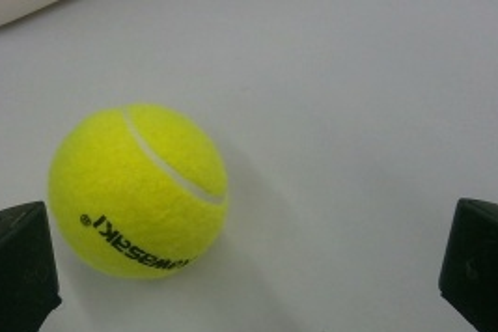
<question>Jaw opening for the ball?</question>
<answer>6.1 centimeters</answer>
